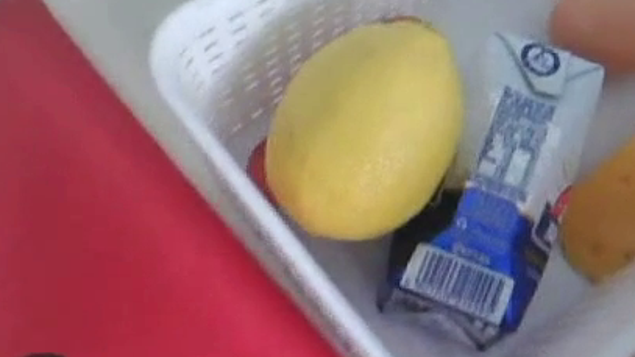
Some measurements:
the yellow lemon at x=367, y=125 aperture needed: 5.4 cm
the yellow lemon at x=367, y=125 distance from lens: 21.6 cm
